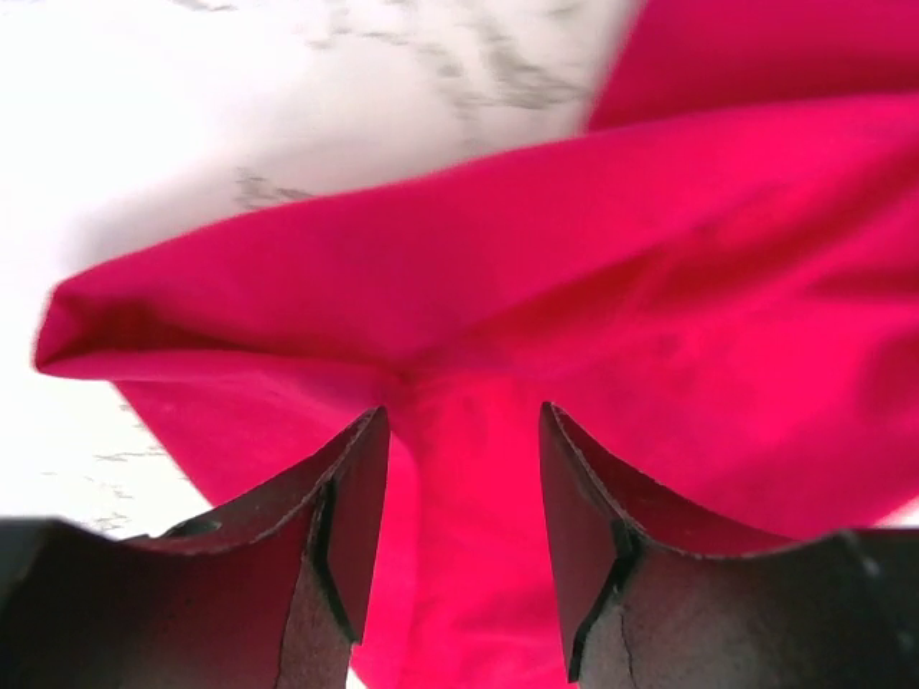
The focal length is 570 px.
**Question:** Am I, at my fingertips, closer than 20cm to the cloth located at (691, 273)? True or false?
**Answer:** True.

